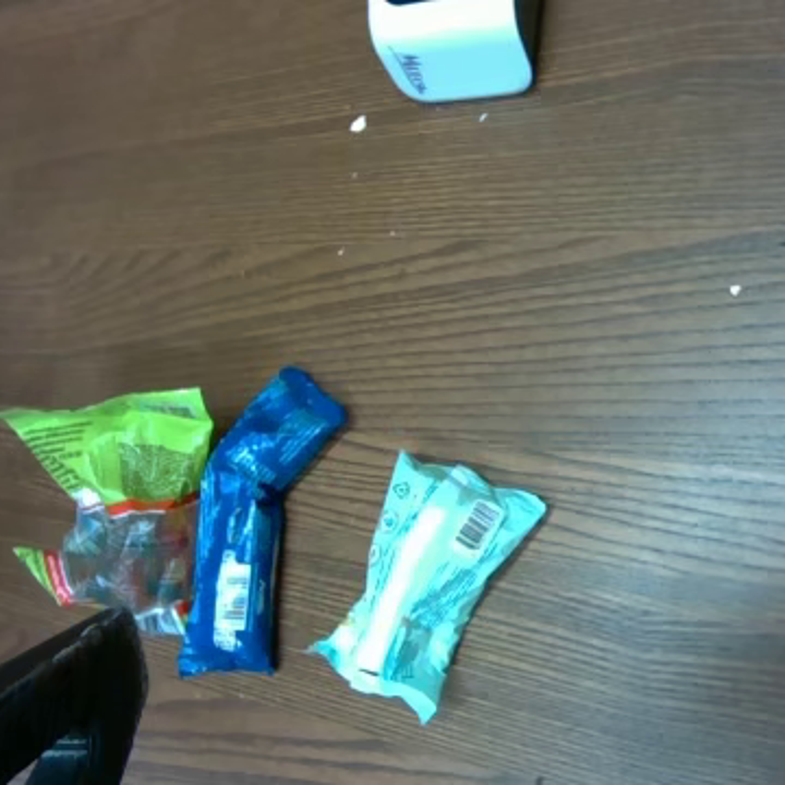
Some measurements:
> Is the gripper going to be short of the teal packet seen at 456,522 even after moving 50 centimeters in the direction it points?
No
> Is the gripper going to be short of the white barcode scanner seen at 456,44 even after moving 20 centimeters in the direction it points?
Yes
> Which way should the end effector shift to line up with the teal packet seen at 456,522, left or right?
left
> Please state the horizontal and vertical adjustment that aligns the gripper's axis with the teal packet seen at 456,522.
Left: 1.4 centimeters; down: 13.5 centimeters
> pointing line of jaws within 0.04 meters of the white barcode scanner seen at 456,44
No
